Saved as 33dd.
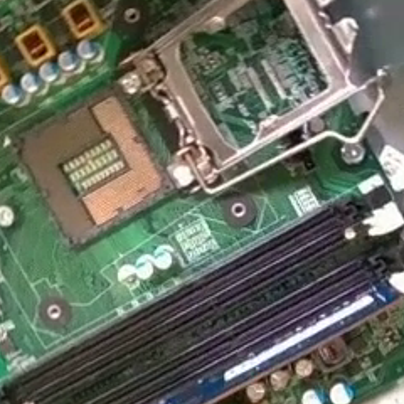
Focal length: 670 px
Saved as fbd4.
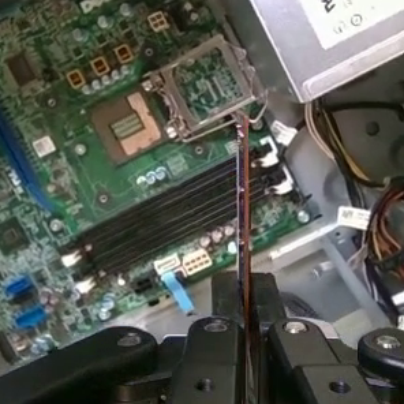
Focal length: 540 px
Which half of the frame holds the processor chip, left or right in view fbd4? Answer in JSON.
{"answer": "left"}
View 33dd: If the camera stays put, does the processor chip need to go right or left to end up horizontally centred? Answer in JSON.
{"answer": "right"}
